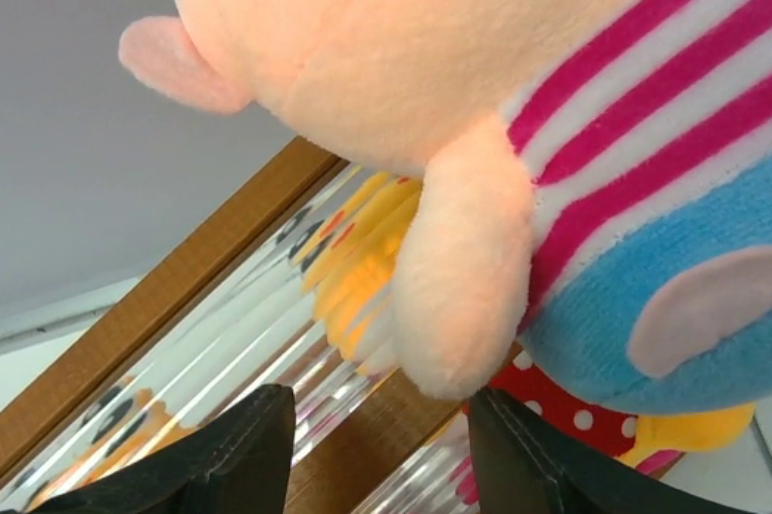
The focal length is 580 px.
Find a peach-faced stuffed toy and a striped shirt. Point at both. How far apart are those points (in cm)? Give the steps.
Peach-faced stuffed toy: at (628, 137), depth ≈ 8.7 cm
Striped shirt: at (730, 61), depth ≈ 8.0 cm
Difference across the image ≈ 1.5 cm
Depth difference = 8.7 − 8.0 = 0.7 cm
Total distance = √(difference across the image² + depth difference²) = √(1.5² + 0.7²) = 1.7 cm
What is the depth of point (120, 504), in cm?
7.3
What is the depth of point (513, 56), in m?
0.091
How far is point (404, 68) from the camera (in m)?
0.094
